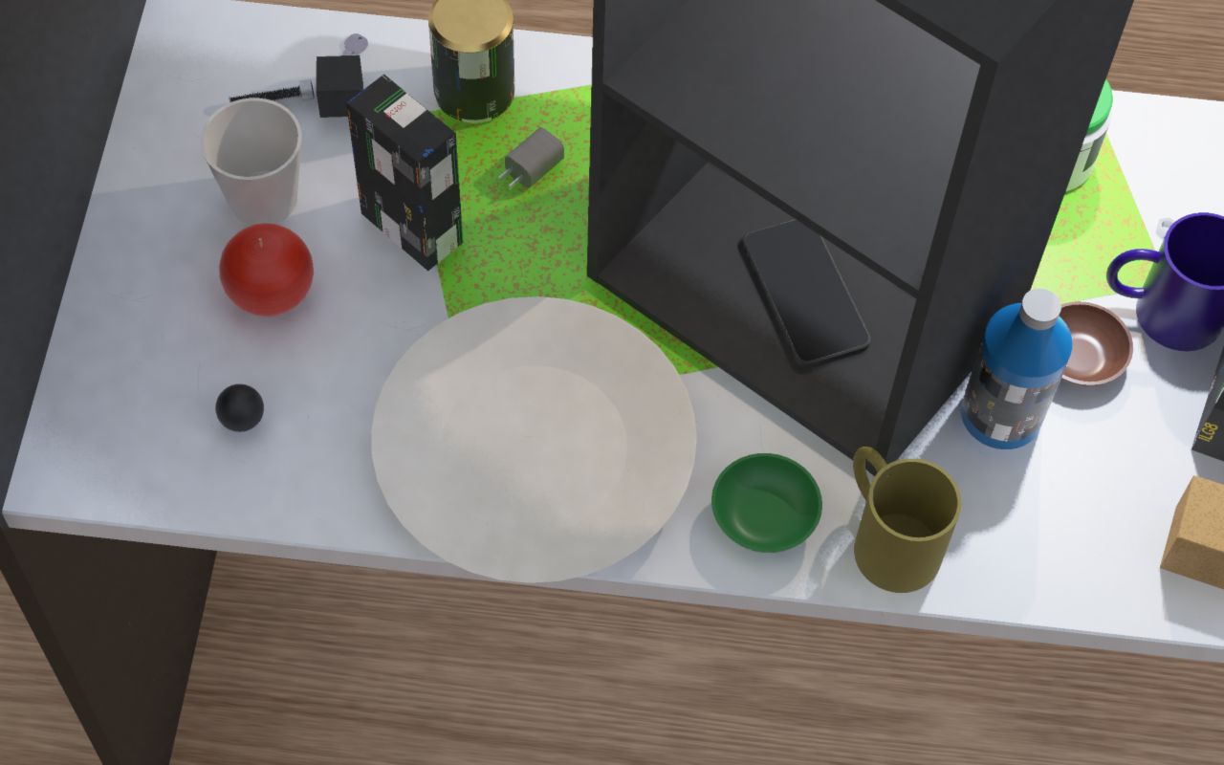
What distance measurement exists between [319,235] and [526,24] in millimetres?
1191

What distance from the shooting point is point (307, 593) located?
2576mm

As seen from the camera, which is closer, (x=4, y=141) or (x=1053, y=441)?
(x=4, y=141)

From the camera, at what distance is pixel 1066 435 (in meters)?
1.810

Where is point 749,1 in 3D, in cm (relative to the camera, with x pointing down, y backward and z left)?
(-29.6, -167.5, -10.7)

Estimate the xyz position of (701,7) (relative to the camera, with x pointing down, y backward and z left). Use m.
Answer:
(-0.291, -1.671, -0.069)

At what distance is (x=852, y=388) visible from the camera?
1.815 metres

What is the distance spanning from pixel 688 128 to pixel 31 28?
0.527m

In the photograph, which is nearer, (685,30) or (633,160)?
(685,30)

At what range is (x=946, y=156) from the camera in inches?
63.19

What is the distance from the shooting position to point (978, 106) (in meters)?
1.350

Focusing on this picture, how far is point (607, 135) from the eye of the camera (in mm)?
1700

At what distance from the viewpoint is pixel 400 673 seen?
2.527 metres

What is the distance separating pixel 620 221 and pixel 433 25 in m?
0.240

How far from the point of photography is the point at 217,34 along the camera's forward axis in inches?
78.81

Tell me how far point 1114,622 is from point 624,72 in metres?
0.587

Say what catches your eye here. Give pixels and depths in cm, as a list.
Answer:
- key (355, 44): 199.6 cm
- mug (1173, 295): 179.7 cm

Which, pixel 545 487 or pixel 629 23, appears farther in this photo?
pixel 545 487
